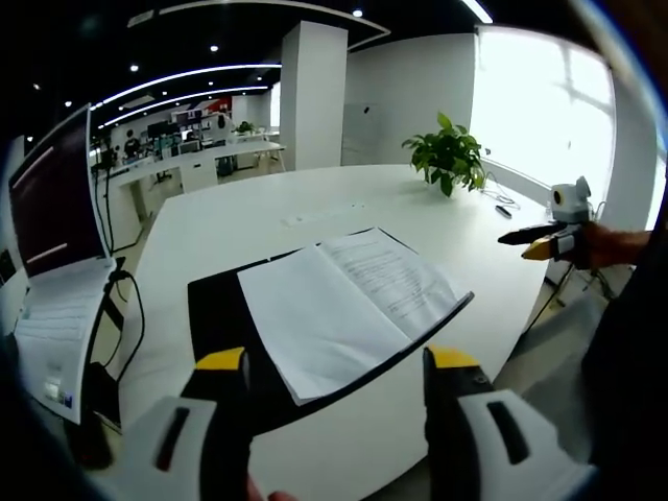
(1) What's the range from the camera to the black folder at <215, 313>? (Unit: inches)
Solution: Close to 12.6 in.
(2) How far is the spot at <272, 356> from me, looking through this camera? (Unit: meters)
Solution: It's roughly 0.267 m from the lens.
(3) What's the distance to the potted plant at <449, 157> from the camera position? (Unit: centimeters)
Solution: Close to 78.5 cm.
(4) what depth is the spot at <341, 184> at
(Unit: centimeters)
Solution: The depth is 94.2 cm.
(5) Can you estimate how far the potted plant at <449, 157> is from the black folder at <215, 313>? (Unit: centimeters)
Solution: I'd say 96.9 cm.
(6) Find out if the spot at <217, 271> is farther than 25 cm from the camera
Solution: yes
